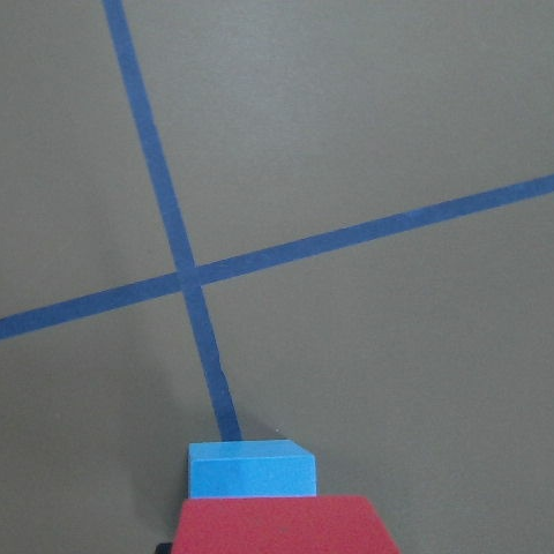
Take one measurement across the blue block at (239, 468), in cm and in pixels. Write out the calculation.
Actual size ~ 4.8 cm
Opposite edges: (189, 469), (314, 468)
Size in pixels = sqrt((314 - 189)**2 + (469 - 468)**2) = 125 px
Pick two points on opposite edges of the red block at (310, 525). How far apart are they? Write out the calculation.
Actual size ~ 5.1 cm
Opposite edges: (179, 525), (382, 525)
Size in pixels = 382 - 179 = 203 px
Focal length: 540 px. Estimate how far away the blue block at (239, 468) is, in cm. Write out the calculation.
Depth = focal length * actual size / size in pixels = 540 * 4.8 / 125 = 20.7 cm
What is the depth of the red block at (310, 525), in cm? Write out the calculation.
Depth = focal length * actual size / size in pixels = 540 * 5.1 / 203 = 13.6 cm
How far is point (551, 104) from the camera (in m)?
0.31
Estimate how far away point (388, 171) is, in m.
0.29
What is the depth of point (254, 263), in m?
0.28
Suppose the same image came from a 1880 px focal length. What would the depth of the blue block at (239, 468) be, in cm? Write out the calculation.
Depth = focal length * actual size / size in pixels = 1880 * 4.8 / 125 = 72.2 cm
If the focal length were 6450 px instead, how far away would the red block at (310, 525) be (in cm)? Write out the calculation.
Depth = focal length * actual size / size in pixels = 6450 * 5.1 / 203 = 162.0 cm
